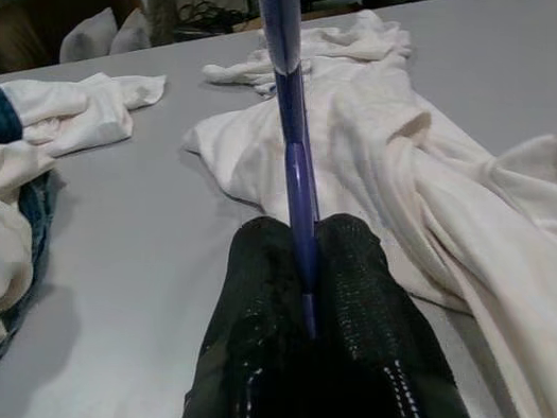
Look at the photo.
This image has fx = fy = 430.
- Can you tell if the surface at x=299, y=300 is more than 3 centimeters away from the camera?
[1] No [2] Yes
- [2] Yes
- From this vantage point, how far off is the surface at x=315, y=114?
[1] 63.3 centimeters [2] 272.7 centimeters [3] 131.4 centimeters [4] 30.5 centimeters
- [4] 30.5 centimeters
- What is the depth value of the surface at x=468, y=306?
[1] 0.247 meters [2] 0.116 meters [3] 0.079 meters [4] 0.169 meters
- [4] 0.169 meters
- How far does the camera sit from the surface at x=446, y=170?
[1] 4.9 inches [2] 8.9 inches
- [2] 8.9 inches
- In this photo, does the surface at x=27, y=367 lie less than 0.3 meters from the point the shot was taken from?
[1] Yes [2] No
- [1] Yes
